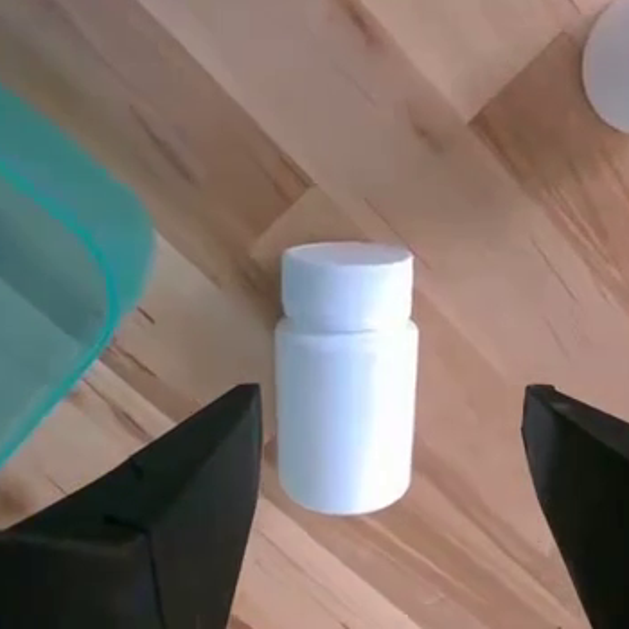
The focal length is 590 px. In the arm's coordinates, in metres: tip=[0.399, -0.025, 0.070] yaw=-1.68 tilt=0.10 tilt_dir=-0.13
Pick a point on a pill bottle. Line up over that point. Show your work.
Pill bottle: at (344, 378)
Where the gripper would land: (388, 334)
Offset right in the image ≈ -0.012 m
Offset up in the image ≈ -0.011 m
Image right, in the arm's axes = (cos(yaw), sin(yaw)) = (cos(-1.68), sin(-1.68)) = (-0.109, -0.994)
Image up, in the arm's axes = (-sin(yaw), cos(yaw)) = (0.994, -0.109)
Move = offset right · image right + offset up · image up = -0.012 · (-0.109, -0.994) + (-0.011) · (0.994, -0.109) = (-0.010, 0.013) m
Target = tip + move = (0.399, -0.025) + (-0.010, 0.013) = (0.389, -0.012) m
Distance to move = √((-0.010)² + 0.013²) = 0.016 m
Lined up to begin with (within 0.02 m)? 0.016 < 0.02, so yes
